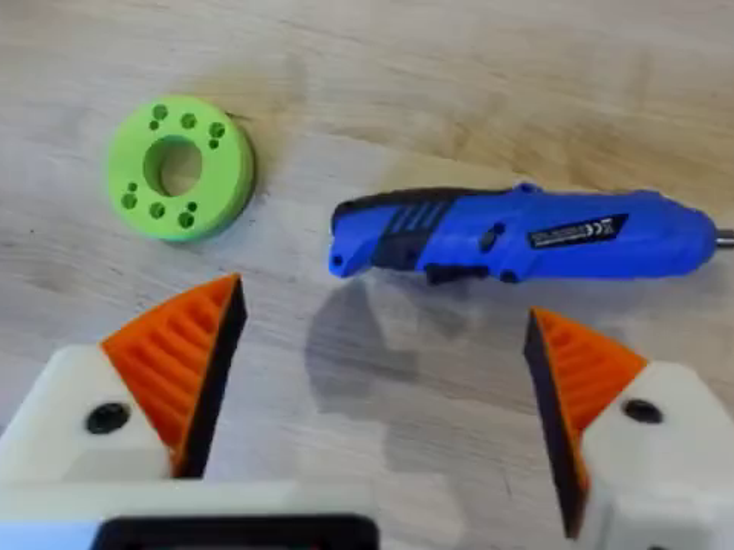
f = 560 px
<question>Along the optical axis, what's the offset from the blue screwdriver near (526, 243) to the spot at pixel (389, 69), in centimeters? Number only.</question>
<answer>6.0</answer>
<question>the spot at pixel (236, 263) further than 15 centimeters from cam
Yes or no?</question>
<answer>Yes.</answer>
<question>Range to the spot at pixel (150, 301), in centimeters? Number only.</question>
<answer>35.6</answer>
